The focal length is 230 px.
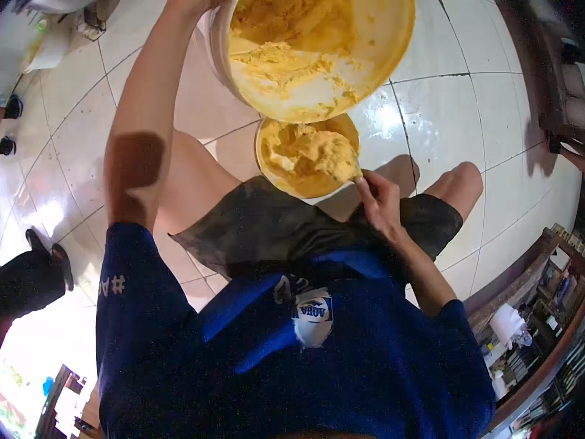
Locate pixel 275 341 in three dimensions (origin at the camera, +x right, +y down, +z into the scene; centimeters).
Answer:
(-1.6, 12.4, 20.3)

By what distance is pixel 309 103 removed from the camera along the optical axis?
0.36m

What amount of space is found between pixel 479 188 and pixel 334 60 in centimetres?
47.2

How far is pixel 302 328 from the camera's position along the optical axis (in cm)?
22.2

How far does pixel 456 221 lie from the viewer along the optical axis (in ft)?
1.43

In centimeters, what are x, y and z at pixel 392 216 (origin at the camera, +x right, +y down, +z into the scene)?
(17.7, -0.5, 36.9)

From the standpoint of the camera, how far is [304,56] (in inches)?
15.64

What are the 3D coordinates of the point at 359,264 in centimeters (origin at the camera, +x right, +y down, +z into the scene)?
(12.5, 8.3, 39.9)

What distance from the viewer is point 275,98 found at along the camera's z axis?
0.34 m

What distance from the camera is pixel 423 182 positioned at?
673 millimetres

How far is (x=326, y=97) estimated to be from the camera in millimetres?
365

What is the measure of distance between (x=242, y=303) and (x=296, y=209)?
9.75 inches

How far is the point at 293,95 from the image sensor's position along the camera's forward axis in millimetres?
362

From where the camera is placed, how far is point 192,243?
0.31 meters

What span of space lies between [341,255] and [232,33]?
0.51 m
